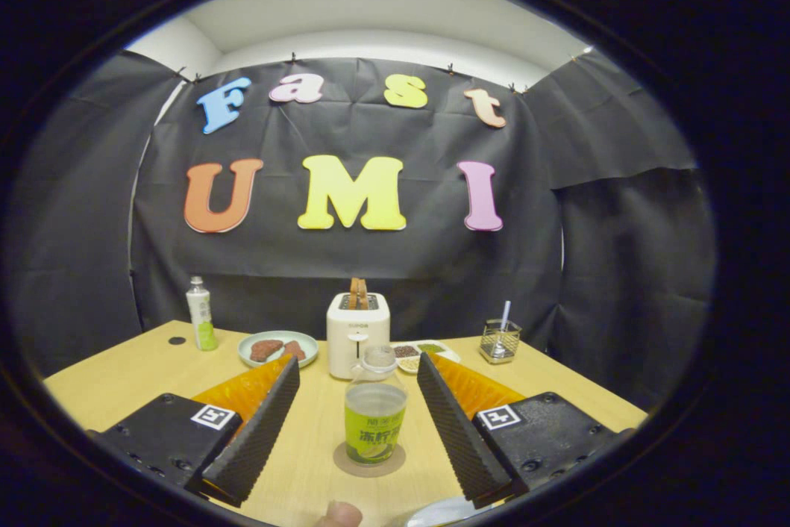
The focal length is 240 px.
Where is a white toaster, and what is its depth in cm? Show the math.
Pixel: (358, 326)
Endpoints: (327, 335), (389, 335)
Size in the image = 389 − 327 = 62 px
True size ≈ 11.5 cm
Depth = focal length × true size / size in the image = 240 × 11.5 / 62 = 44.5 cm
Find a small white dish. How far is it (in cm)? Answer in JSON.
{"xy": [271, 335], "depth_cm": 60.1}
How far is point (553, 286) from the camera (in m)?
0.777
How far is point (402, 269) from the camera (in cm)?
74.5
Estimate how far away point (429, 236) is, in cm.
75.1
